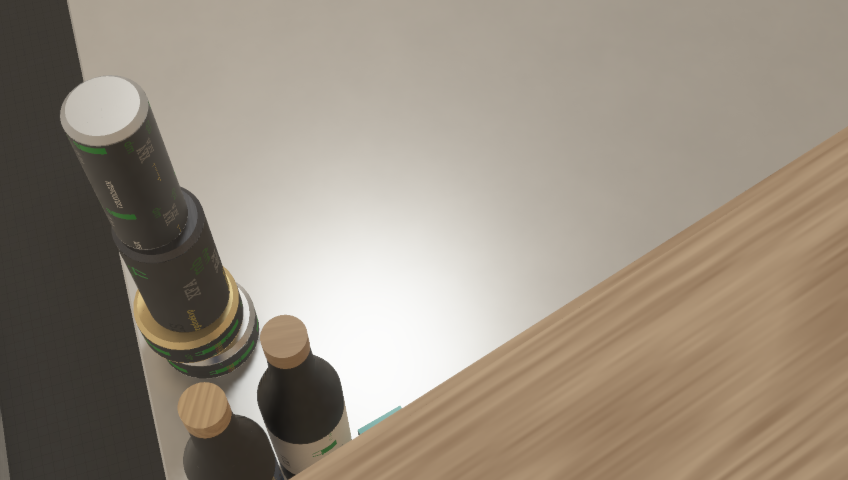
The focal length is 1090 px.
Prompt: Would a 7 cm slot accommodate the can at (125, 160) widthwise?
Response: yes

